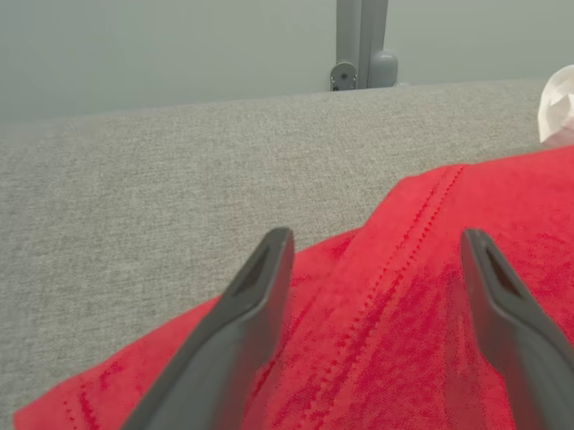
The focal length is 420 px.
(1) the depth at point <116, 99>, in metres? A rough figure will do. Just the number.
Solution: 0.56
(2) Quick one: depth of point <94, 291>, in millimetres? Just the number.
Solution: 154
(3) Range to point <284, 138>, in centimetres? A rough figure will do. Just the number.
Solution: 22
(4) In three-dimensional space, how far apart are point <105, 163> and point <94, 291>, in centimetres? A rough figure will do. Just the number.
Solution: 8
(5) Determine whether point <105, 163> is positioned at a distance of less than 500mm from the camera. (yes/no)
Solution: Yes
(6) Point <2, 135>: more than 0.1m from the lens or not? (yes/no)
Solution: Yes
